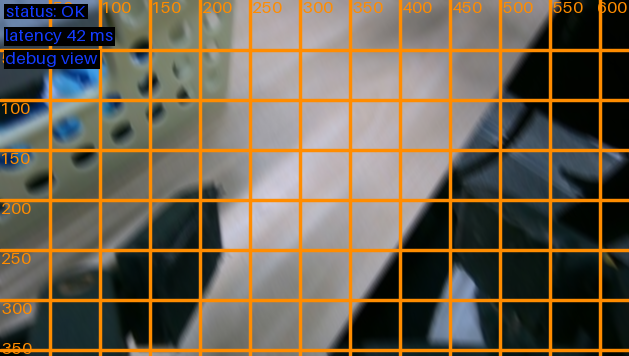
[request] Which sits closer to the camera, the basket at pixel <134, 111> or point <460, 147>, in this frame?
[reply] The basket at pixel <134, 111>
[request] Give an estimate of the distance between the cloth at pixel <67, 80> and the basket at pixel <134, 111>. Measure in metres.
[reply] 0.036 metres
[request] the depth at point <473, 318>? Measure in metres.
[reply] 0.226 metres
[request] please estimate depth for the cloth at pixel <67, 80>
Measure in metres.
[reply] 0.126 metres
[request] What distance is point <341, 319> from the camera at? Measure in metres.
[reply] 0.126 metres
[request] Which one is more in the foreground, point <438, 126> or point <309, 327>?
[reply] Point <309, 327>
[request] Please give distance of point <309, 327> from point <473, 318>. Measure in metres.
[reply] 0.160 metres
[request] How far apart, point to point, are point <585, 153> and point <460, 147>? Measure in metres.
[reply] 1.603 metres
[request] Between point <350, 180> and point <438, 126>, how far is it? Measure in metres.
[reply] 0.075 metres
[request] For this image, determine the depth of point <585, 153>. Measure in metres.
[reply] 1.375 metres
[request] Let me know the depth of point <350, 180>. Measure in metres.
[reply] 0.162 metres
